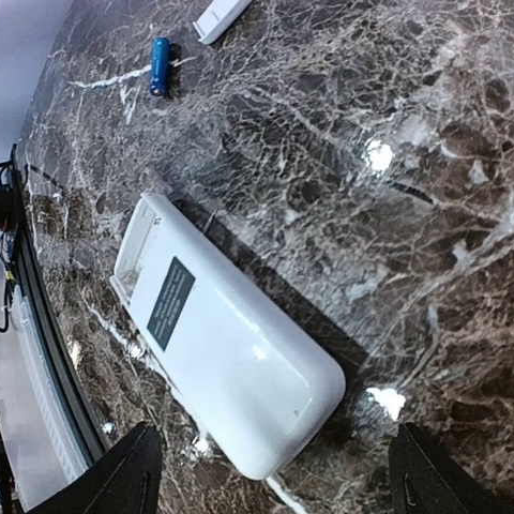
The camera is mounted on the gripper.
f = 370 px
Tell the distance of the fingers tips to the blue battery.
The fingertips are 21.8 cm from the blue battery.
